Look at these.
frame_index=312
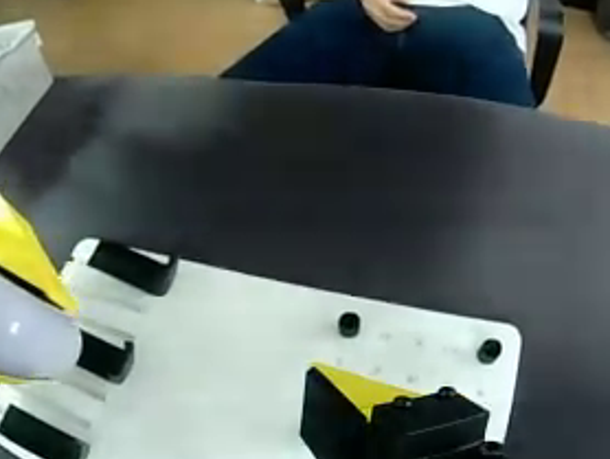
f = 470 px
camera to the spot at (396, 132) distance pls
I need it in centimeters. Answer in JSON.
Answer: {"result_cm": 33.7}
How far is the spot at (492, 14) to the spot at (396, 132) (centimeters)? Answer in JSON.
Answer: {"result_cm": 60.8}
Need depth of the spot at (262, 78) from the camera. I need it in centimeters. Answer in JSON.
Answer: {"result_cm": 76.0}
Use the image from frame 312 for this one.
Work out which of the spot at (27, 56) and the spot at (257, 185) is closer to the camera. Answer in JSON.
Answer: {"result": "spot at (257, 185)"}
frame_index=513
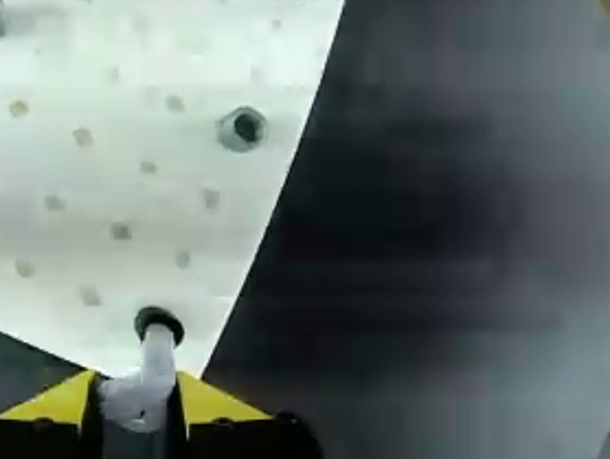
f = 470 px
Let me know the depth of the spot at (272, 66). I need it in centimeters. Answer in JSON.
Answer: {"result_cm": 14.1}
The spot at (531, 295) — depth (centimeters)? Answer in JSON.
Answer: {"result_cm": 22.0}
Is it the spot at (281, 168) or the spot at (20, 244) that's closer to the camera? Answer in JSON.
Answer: {"result": "spot at (20, 244)"}
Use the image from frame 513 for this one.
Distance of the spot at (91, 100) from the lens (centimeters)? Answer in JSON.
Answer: {"result_cm": 11.5}
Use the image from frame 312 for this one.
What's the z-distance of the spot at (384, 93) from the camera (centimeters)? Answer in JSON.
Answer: {"result_cm": 36.3}
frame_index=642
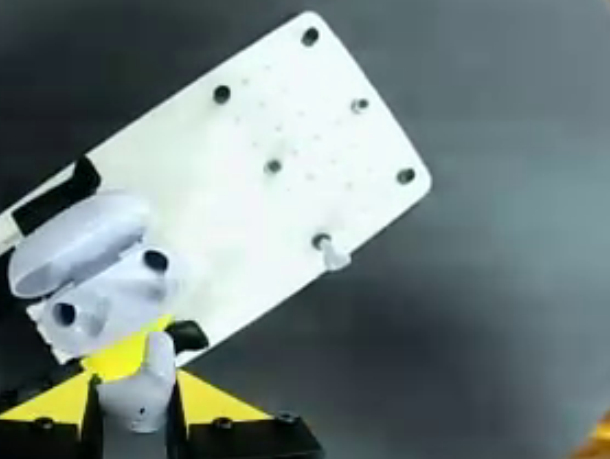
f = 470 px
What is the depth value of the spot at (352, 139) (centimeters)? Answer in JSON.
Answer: {"result_cm": 33.0}
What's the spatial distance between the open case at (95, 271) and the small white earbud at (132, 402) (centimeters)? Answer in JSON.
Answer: {"result_cm": 4.7}
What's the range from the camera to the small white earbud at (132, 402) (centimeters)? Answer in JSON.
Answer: {"result_cm": 9.9}
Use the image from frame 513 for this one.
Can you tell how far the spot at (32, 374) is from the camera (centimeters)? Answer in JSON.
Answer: {"result_cm": 11.3}
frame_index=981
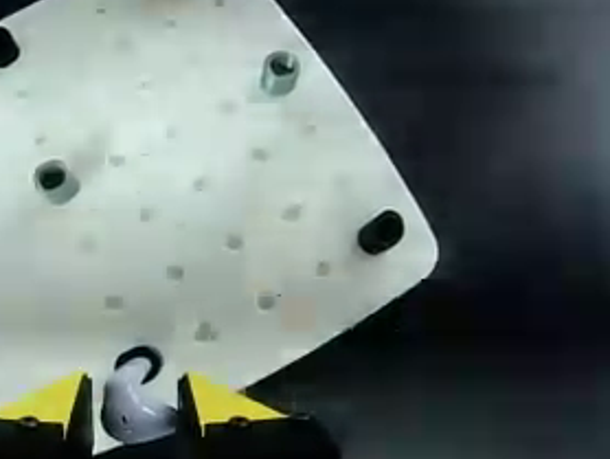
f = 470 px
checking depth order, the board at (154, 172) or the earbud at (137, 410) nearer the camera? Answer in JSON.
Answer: {"result": "earbud"}
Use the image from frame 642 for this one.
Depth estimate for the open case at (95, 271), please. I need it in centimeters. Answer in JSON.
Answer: {"result_cm": 12.7}
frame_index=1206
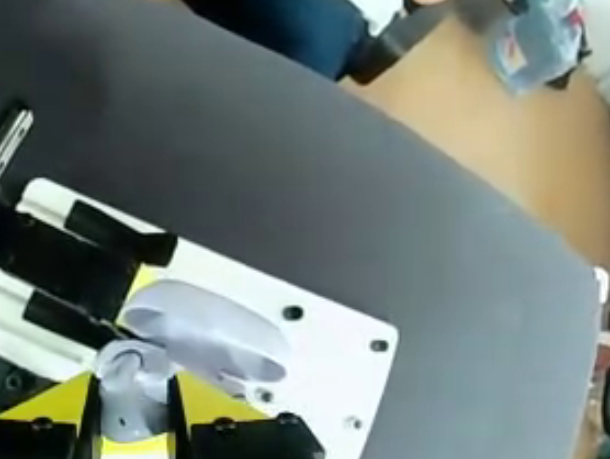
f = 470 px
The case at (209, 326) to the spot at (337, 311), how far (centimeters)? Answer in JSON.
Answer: {"result_cm": 23.4}
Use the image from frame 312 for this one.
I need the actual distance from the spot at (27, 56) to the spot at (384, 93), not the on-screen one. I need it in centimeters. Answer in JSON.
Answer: {"result_cm": 36.2}
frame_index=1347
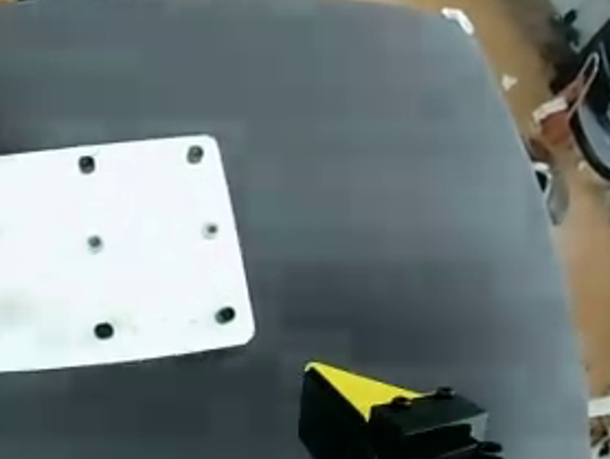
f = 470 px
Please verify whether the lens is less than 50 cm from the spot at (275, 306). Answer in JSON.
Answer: {"result": true}
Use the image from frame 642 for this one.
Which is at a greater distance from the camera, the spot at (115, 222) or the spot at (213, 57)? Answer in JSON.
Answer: {"result": "spot at (213, 57)"}
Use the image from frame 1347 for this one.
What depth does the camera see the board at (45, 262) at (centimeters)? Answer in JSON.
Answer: {"result_cm": 27.1}
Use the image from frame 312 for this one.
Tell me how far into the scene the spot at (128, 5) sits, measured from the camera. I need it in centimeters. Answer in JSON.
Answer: {"result_cm": 207.6}
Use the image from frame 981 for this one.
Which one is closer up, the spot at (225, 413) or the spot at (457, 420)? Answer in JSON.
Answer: {"result": "spot at (225, 413)"}
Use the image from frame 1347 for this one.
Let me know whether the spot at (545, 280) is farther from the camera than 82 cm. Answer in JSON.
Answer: {"result": false}
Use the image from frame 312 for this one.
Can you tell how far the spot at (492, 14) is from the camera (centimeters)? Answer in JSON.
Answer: {"result_cm": 75.7}
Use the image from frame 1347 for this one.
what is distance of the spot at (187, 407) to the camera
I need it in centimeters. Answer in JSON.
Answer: {"result_cm": 28.2}
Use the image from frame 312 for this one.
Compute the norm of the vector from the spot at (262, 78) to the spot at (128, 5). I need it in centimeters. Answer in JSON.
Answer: {"result_cm": 178.3}
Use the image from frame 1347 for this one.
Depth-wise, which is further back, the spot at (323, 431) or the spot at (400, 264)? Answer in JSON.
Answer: {"result": "spot at (400, 264)"}
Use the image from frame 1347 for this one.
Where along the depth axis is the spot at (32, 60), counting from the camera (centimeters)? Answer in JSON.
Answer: {"result_cm": 32.6}
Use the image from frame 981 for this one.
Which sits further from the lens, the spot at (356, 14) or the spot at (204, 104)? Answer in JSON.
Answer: {"result": "spot at (356, 14)"}
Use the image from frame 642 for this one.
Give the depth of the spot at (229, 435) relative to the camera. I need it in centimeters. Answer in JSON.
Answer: {"result_cm": 8.7}
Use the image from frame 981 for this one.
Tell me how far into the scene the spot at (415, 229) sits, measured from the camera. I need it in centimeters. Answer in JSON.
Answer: {"result_cm": 15.0}
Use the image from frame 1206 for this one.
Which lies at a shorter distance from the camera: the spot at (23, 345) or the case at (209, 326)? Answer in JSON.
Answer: {"result": "case at (209, 326)"}
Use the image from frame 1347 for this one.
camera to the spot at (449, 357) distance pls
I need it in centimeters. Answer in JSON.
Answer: {"result_cm": 37.0}
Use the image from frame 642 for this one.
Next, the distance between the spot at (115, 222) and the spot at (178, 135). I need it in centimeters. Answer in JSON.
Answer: {"result_cm": 19.3}
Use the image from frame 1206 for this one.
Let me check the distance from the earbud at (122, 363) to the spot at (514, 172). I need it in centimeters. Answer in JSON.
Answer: {"result_cm": 185.7}
